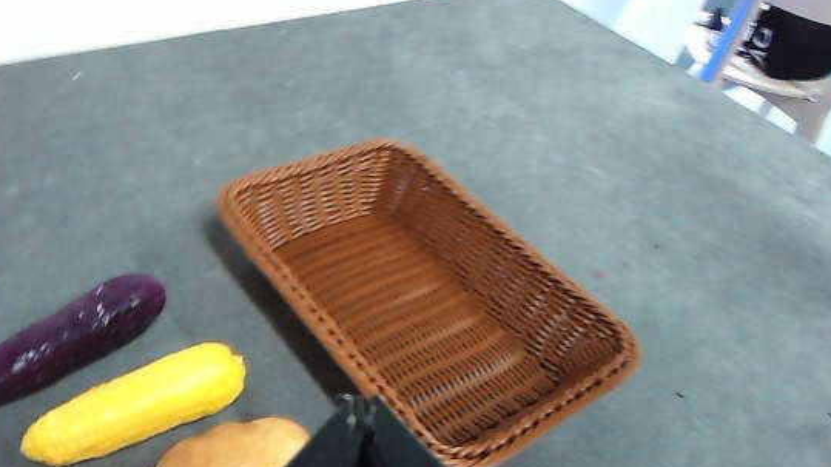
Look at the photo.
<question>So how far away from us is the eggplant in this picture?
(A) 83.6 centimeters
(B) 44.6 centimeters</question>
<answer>(B) 44.6 centimeters</answer>
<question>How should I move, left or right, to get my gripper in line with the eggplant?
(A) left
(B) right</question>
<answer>(A) left</answer>
